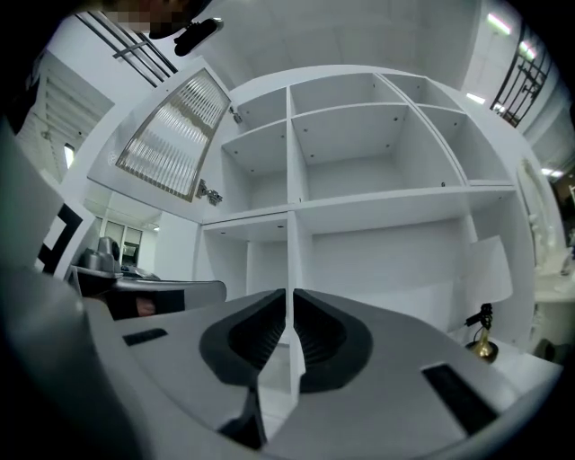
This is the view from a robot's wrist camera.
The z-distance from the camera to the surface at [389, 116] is 299 millimetres.
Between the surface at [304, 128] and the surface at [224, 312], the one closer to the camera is the surface at [224, 312].
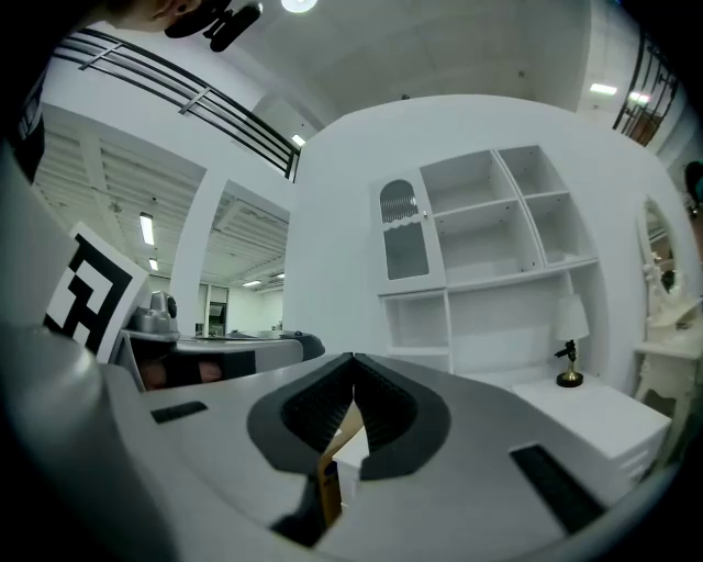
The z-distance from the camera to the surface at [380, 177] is 1181 millimetres.
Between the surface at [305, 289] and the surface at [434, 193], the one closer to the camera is the surface at [434, 193].
